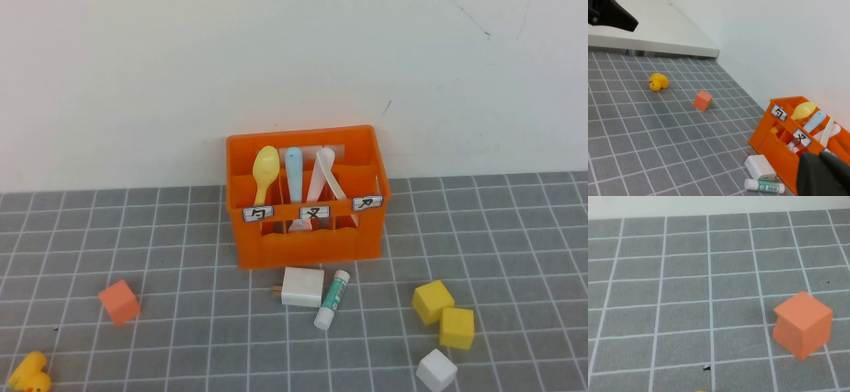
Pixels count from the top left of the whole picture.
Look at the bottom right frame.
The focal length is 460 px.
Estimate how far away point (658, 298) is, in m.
0.445
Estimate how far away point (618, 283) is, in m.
0.461
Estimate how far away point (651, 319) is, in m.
0.422
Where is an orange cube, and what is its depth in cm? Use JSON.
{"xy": [802, 323], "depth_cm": 36.9}
